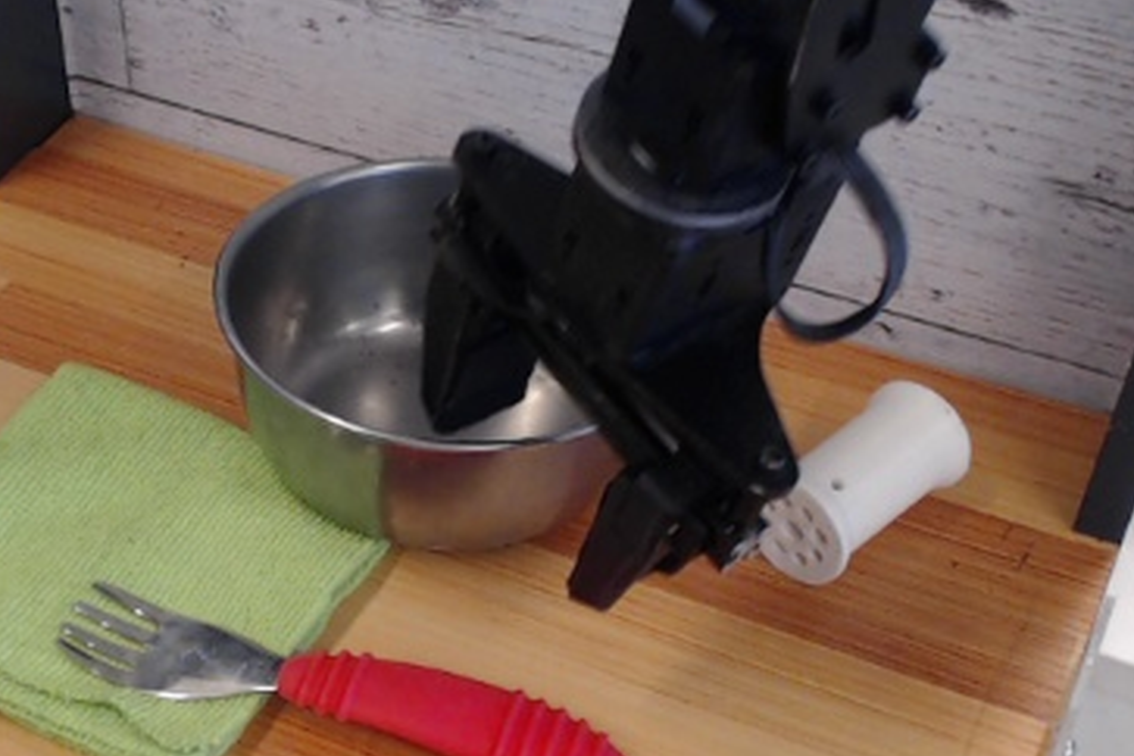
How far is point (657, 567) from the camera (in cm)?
41.7
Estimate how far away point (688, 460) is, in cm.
36.9
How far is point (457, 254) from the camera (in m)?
0.395
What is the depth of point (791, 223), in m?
0.360
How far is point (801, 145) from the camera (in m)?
0.319
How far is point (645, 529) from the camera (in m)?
0.374
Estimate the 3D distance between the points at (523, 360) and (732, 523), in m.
0.080
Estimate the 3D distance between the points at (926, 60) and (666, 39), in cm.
4.6
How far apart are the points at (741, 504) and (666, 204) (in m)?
0.066
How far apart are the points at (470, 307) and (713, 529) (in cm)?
7.0
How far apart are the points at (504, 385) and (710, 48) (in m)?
0.137
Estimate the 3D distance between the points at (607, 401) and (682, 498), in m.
0.029
